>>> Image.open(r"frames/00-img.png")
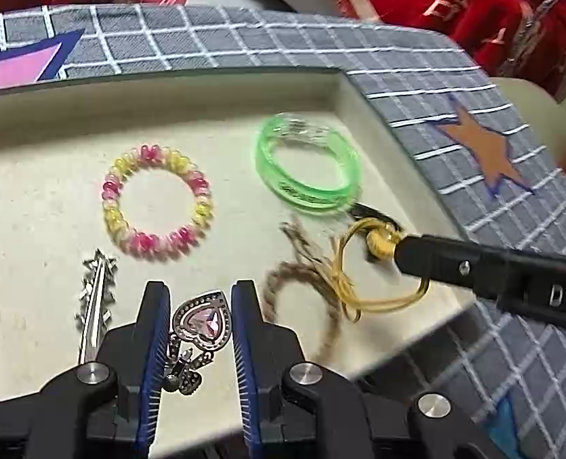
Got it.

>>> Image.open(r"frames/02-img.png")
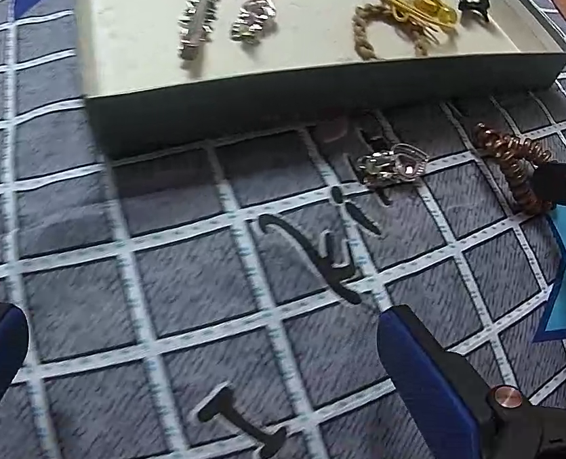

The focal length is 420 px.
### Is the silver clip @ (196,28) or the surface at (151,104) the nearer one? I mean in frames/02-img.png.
Looks like the surface at (151,104).

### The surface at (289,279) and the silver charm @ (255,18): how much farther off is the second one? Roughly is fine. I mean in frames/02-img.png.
Estimated 5 centimeters.

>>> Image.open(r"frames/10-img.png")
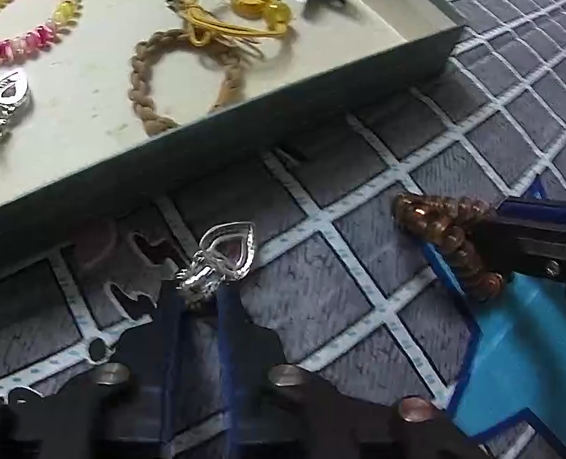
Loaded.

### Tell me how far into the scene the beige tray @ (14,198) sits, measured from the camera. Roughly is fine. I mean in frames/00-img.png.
I'd estimate 20 centimeters.

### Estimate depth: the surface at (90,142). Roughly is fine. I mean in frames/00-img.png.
Roughly 23 centimeters.

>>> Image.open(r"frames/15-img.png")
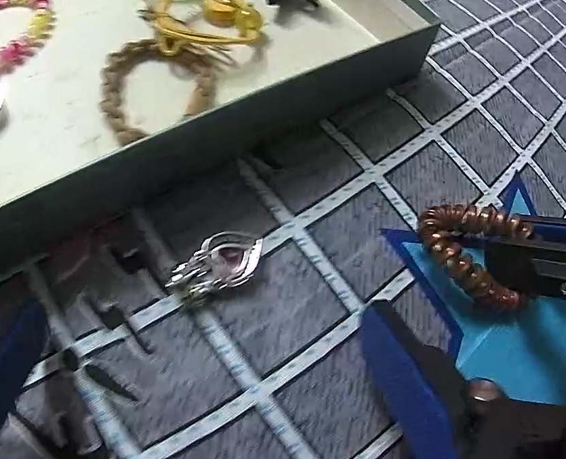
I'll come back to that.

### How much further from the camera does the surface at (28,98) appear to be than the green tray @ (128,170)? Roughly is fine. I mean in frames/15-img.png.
3 centimeters more distance.

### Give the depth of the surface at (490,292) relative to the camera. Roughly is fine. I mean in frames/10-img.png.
Roughly 14 centimeters.

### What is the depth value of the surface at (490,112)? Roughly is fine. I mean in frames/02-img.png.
Somewhere near 21 centimeters.

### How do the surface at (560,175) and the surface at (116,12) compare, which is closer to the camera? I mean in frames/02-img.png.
The surface at (560,175) is closest.

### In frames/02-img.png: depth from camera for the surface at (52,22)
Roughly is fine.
Depth: 19 centimeters.

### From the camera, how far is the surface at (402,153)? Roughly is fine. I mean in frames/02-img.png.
It's 19 centimeters away.

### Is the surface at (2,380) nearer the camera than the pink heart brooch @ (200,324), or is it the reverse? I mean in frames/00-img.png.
The pink heart brooch @ (200,324) is the nearer one.

